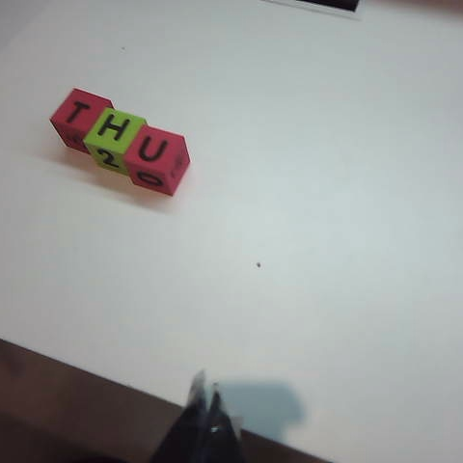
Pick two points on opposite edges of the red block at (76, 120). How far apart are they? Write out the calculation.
Physical size ≈ 6.7 cm
Opposite edges: (64, 143), (91, 94)
Apparent size = √((91 − 64)² + (143 − 94)²) = 56 px
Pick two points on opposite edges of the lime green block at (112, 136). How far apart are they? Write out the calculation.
Physical size ≈ 6.5 cm
Opposite edges: (102, 166), (121, 112)
Apparent size = √((121 − 102)² + (166 − 112)²) = 57 px
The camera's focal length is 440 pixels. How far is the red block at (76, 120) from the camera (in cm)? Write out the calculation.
Depth = focal length × physical size ÷ apparent size = 440 × 6.7 ÷ 56 = 52.6 cm
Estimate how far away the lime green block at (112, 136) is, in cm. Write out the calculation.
Depth = focal length × physical size ÷ apparent size = 440 × 6.5 ÷ 57 = 50.2 cm
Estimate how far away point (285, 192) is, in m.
0.498
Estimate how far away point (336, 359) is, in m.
0.417
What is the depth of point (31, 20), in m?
0.632
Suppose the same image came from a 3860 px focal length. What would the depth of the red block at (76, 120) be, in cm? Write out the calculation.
Depth = focal length × physical size ÷ apparent size = 3860 × 6.7 ÷ 56 = 461.8 cm
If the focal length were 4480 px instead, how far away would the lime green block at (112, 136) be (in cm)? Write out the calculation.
Depth = focal length × physical size ÷ apparent size = 4480 × 6.5 ÷ 57 = 510.9 cm
